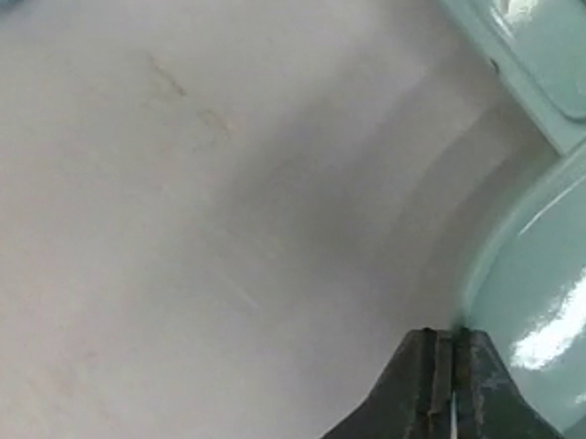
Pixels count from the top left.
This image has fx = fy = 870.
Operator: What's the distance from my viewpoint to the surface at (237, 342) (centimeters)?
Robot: 18.7
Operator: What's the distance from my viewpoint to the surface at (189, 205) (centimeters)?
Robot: 18.1
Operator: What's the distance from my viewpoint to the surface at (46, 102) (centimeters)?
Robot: 18.3
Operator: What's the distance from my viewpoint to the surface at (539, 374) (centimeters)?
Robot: 15.3
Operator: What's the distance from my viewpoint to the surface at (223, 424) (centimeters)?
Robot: 19.3
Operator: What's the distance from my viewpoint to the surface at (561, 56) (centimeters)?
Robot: 13.5
